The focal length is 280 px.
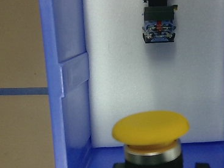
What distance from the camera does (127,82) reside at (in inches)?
14.81

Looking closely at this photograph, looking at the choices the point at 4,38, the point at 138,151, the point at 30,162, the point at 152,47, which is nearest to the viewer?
the point at 138,151

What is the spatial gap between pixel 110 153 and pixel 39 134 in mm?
119

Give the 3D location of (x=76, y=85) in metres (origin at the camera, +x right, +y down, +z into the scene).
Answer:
(-0.039, 0.001, 0.317)

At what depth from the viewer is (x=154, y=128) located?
0.137m

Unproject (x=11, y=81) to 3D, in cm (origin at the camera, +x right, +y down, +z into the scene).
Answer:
(-14.3, -0.5, 42.3)

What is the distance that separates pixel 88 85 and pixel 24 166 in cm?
17.2

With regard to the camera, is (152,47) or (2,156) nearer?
(152,47)

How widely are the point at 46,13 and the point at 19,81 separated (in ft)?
0.609

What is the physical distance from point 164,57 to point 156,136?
0.807 feet

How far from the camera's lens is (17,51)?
0.414 meters

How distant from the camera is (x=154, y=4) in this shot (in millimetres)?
328

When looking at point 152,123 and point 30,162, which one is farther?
point 30,162

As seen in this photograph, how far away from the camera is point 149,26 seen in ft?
1.083

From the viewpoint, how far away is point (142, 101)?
378mm

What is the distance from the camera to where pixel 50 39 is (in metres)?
0.266

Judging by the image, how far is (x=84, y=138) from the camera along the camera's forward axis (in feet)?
1.169
